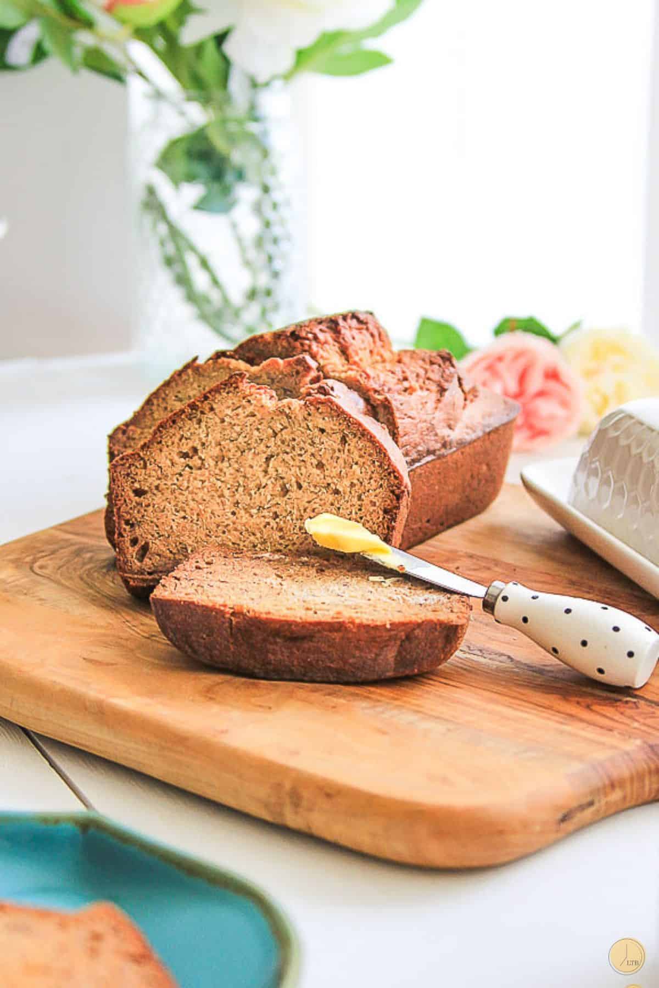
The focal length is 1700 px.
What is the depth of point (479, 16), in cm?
118.2
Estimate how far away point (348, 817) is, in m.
0.511
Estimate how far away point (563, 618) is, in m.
0.578
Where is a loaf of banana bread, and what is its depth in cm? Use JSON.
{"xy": [252, 477], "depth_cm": 64.7}
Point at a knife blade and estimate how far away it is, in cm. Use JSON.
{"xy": [427, 572], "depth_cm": 61.1}
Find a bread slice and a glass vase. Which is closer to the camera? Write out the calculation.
Bread slice: pixel (305, 617), depth ≈ 57.2 cm
Glass vase: pixel (211, 219), depth ≈ 104.0 cm
Compare the depths: 57.2 < 104.0
Closer: bread slice
